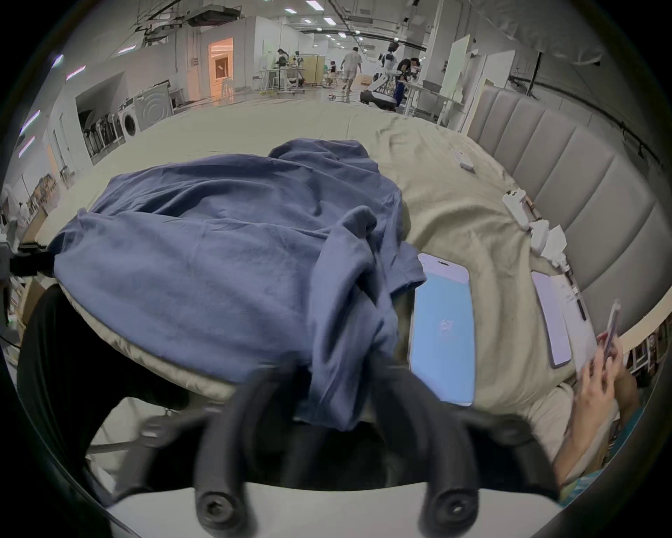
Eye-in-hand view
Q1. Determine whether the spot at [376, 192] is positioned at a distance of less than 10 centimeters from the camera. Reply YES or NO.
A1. NO

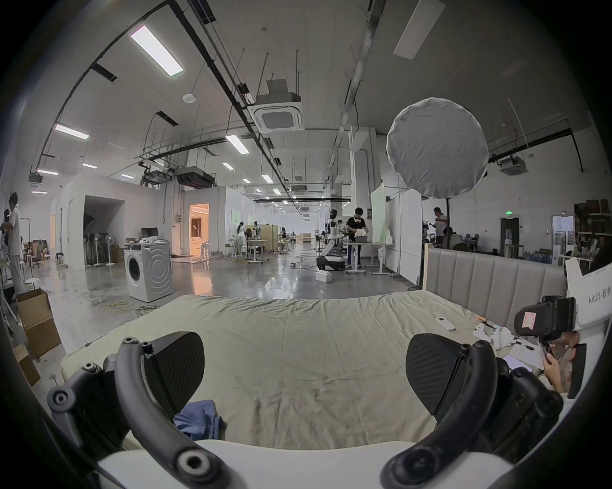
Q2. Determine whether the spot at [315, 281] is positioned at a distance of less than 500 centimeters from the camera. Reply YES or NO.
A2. YES

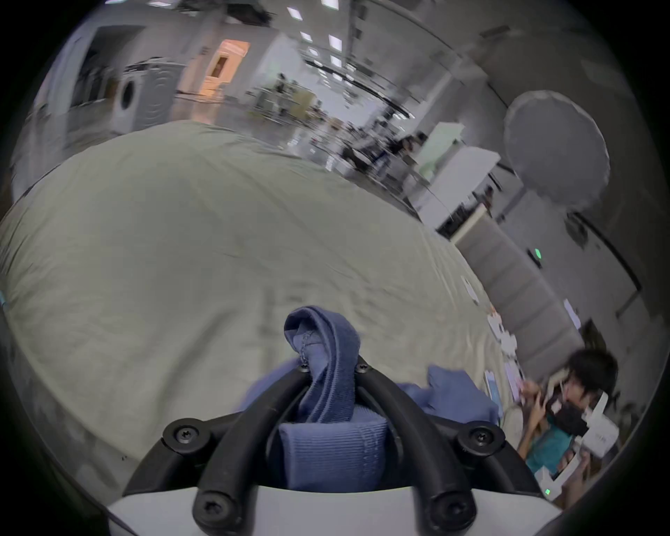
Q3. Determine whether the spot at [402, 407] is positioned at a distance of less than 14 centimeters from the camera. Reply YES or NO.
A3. YES

